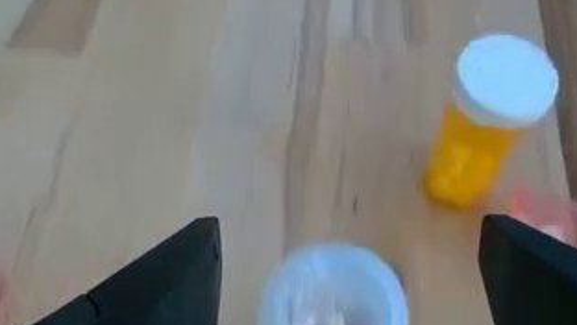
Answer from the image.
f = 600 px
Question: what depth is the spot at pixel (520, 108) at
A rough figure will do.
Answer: 15 centimeters

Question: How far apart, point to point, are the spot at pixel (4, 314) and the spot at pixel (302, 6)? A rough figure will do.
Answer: 15 centimeters

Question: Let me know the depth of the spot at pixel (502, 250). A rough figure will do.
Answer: 10 centimeters

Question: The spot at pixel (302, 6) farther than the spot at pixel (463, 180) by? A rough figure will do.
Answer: 6 centimeters

